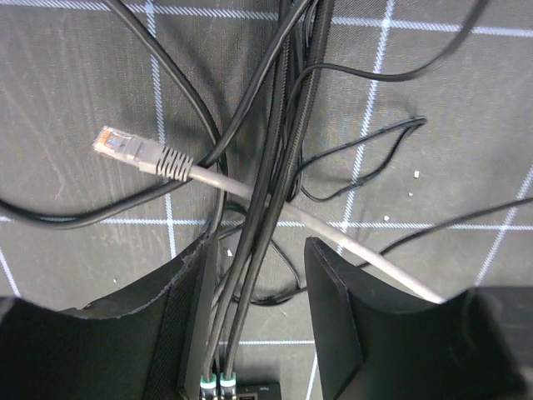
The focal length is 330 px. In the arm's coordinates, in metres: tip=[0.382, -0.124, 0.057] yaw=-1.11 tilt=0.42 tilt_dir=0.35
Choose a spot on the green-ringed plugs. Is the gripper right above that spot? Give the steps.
Green-ringed plugs: pixel (208, 383)
Where the gripper would land: (259, 232)
Error right in the picture ≈ -0.037 m
Error up in the picture ≈ -0.144 m
Picture right, in the arm's axes = (cos(yaw), sin(yaw)) = (cos(-1.11), sin(-1.11)) = (0.445, -0.896)
Picture up, in the arm's axes = (-sin(yaw), cos(yaw)) = (0.896, 0.445)
Move = error right * picture right + error up * picture up = -0.037 * (0.445, -0.896) + (-0.144) * (0.896, 0.445) = (-0.145, -0.031) m
Goal = tip + move = (0.382, -0.124) + (-0.145, -0.031) = (0.237, -0.155) m
Length of the move = sqrt((-0.145)^2 + (-0.031)^2) = 0.148 m
Lined up (within 0.02 m)? 0.148 >= 0.02, so no
